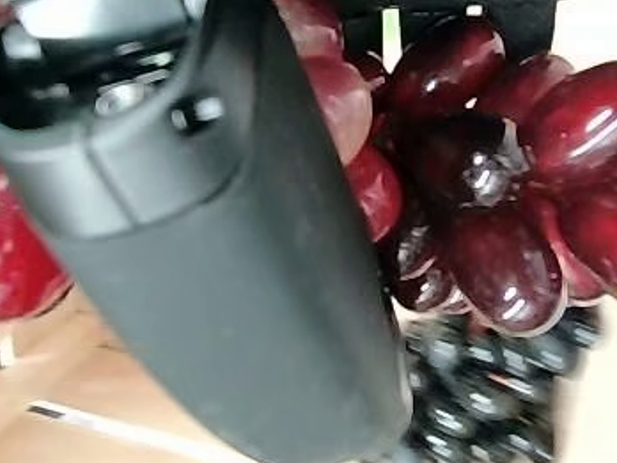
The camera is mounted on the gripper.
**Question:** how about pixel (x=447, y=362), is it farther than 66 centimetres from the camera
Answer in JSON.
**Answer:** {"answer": false}

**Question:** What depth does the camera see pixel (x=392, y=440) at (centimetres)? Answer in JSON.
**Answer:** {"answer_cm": 8.7}

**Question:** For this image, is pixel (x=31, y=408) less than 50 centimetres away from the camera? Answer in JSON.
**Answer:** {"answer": true}

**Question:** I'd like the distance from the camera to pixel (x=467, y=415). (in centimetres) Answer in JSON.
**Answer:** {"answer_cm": 29.7}

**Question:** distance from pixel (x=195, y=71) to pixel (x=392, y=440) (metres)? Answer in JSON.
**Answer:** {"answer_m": 0.066}

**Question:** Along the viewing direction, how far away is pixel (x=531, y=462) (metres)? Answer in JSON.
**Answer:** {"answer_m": 0.307}

